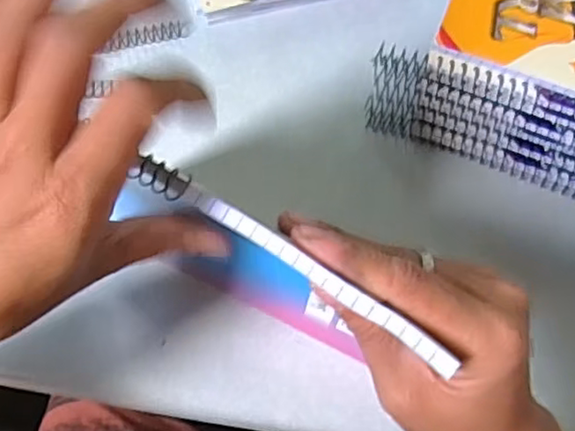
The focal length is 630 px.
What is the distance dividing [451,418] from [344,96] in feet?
0.75

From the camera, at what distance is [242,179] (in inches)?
15.33

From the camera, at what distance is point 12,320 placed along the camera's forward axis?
212 millimetres

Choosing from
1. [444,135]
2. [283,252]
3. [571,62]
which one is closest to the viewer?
[283,252]

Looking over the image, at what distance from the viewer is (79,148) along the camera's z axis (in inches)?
7.39

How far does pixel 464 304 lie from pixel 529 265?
0.18 meters

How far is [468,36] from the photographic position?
0.33m

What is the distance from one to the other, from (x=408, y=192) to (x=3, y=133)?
0.863ft

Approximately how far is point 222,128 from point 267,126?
0.097 ft

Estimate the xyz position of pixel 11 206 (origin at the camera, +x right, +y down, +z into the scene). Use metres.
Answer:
(-0.086, -0.003, 0.189)

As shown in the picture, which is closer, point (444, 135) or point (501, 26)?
point (501, 26)

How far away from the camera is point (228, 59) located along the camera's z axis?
42.0cm

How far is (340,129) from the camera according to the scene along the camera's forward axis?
407mm

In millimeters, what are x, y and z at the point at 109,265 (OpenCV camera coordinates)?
(-65, 17, 227)

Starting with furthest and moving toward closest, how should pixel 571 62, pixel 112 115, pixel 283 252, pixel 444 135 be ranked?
pixel 444 135 > pixel 571 62 > pixel 283 252 > pixel 112 115

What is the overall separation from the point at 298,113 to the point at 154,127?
0.22 m

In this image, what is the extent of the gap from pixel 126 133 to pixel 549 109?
238 mm

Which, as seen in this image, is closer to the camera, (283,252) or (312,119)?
(283,252)

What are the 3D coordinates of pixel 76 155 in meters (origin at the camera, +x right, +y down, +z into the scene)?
(-0.065, -0.019, 0.188)

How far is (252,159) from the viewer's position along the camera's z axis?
397 millimetres

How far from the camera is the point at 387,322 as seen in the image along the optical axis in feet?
0.74

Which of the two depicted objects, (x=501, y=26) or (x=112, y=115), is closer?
(x=112, y=115)

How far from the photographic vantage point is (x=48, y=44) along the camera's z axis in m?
0.18
